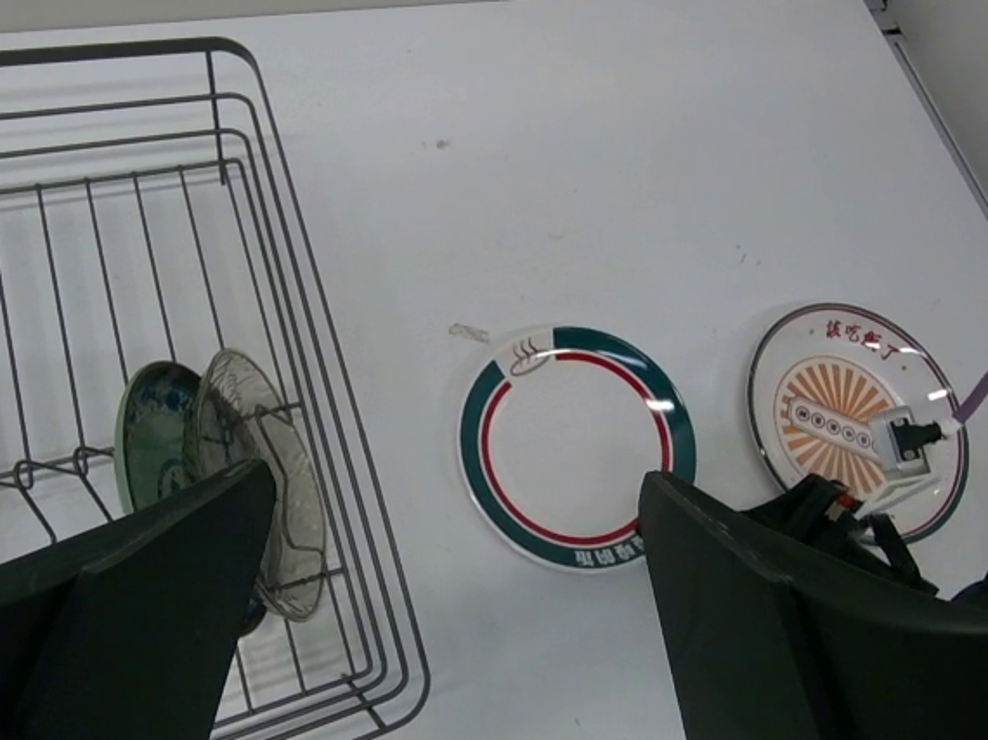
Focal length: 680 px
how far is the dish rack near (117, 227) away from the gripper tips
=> approx 16.9 in
